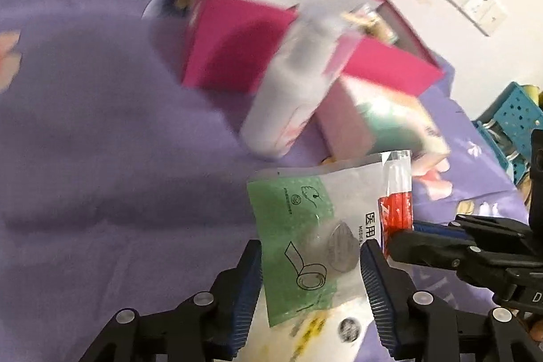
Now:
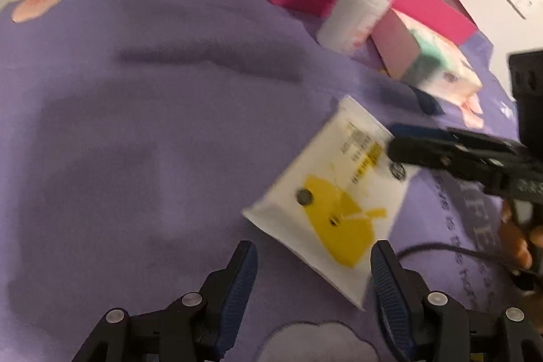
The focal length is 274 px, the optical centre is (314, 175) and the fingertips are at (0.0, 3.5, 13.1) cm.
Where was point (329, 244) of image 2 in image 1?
out of view
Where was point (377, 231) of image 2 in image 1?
out of view
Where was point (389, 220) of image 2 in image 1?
out of view
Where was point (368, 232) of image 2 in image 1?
out of view
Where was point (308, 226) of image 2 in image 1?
out of view
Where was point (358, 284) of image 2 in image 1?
out of view
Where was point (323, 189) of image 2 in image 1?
out of view
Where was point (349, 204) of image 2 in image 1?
out of view
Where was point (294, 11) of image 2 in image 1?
[212, 92]
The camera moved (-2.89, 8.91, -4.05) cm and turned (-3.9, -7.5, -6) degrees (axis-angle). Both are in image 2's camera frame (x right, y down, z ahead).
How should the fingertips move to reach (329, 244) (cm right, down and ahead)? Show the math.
Same point in image 1: out of view, so can't triangulate
Depth by eye ≈ 14.8 cm
Right of the camera = (x - centre x) · depth / focal length = (329 - 314) · 14.8 / 274 = 0.8 cm
Down from the camera = (y - centre y) · depth / focal length = (244 - 175) · 14.8 / 274 = 3.7 cm
Offset = (right, down, depth) - fingertips = (0.8, 3.7, 14.8) - (0.0, 3.5, 13.1) = (0.8, 0.2, 1.7) cm
If I closed now, would that point be between the fingertips? no
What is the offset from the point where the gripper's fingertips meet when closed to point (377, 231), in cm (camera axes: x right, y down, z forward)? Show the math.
Same point in image 1: out of view, so can't triangulate
Depth by eye ≈ 16.6 cm
Right of the camera ≈ 4.0 cm
Down from the camera ≈ 3.5 cm
Offset = (right, down, depth) - fingertips = (4.0, 3.5, 16.6) - (0.0, 3.5, 13.1) = (4.0, 0.0, 3.5) cm
If I closed now, would that point be between the fingertips? no
